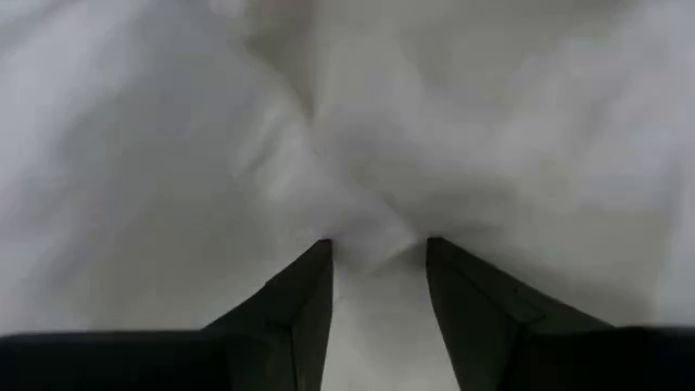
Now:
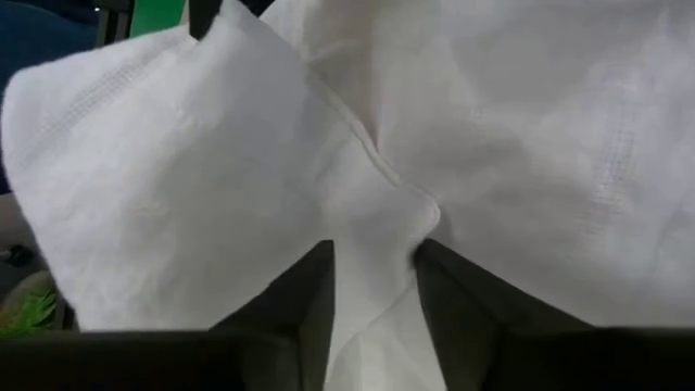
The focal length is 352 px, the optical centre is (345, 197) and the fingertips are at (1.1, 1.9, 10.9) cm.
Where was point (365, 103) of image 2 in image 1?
[302, 79]
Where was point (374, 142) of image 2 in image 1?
[309, 119]
